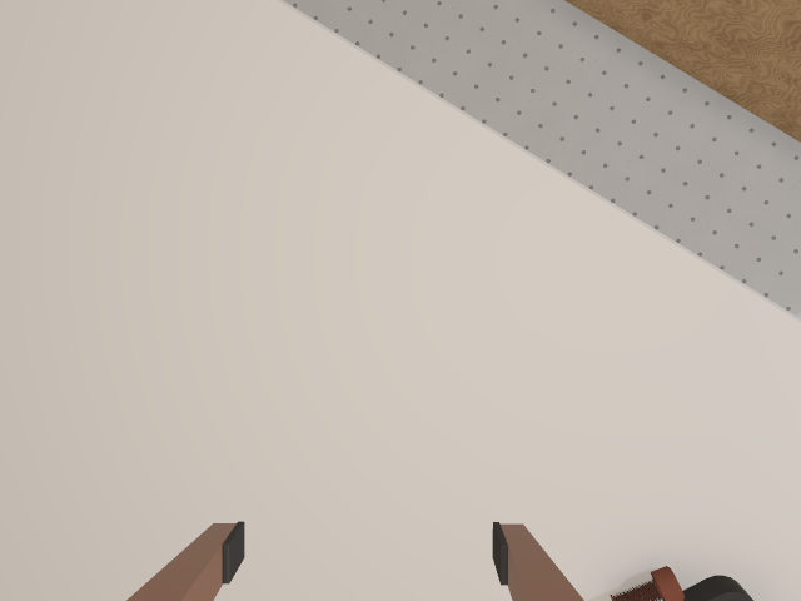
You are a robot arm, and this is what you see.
lateral correction for the bolt at (655, 589): Right.
fingertip distance (point (21, 197)): 0.334 m.
fingertips to point (149, 283): 0.269 m.
claw tip to point (735, 431) distance: 0.276 m.
